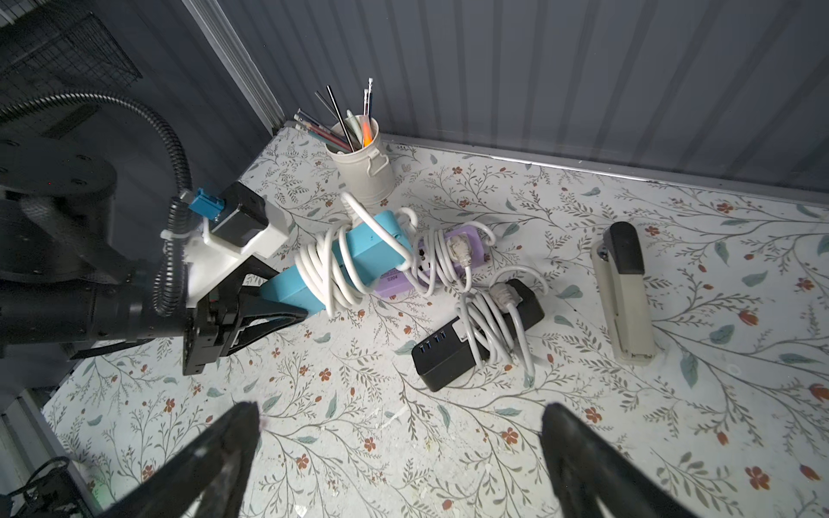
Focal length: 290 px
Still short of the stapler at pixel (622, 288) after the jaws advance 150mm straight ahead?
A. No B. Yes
B
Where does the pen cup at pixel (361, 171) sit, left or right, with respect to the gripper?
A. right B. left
B
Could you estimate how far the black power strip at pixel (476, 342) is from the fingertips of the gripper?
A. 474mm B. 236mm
B
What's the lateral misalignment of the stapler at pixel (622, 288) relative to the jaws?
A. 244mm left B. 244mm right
B
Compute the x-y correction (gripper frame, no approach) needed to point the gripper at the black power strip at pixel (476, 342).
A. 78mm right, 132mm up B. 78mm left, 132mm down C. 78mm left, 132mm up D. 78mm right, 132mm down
D
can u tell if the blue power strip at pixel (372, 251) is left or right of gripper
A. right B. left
B
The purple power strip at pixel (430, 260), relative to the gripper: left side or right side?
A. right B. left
A
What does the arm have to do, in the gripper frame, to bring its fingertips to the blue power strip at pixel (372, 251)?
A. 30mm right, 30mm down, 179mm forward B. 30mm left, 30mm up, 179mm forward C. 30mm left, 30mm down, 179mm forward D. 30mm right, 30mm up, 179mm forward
C
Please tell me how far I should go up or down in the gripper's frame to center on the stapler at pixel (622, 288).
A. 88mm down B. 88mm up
A
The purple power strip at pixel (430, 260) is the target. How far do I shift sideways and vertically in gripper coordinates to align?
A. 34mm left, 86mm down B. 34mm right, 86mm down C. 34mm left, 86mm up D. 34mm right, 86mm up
B
